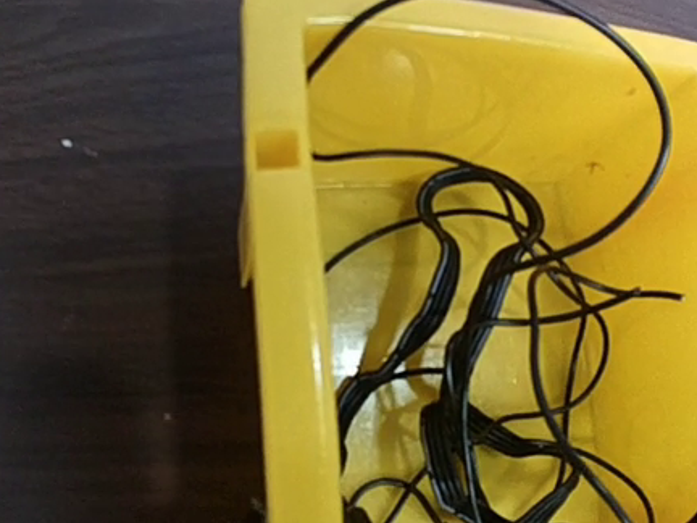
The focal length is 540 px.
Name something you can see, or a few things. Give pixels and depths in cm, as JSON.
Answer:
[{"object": "yellow plastic bin", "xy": [286, 331], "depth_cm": 7.9}]

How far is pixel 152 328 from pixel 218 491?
50 millimetres

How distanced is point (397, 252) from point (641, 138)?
0.259 ft

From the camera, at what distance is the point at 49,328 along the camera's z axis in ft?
0.455

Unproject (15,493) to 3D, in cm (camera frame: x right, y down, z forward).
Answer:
(-9.3, 6.7, 12.4)

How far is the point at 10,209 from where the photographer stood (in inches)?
5.67

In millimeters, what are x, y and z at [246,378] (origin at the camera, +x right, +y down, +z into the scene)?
(-28, 33, 148)

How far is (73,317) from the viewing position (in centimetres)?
14.1

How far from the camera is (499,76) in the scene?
4.57 inches

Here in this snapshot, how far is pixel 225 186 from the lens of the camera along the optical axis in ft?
0.527

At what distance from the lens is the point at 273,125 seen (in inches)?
3.44

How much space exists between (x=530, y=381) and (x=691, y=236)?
65 millimetres

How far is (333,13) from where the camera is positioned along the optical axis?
94 mm

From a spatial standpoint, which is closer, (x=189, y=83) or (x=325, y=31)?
(x=325, y=31)

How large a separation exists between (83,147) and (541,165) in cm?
14.2

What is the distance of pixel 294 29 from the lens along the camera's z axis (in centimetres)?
9.2

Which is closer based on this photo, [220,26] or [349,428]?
[349,428]

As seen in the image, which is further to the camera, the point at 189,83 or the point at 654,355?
the point at 189,83
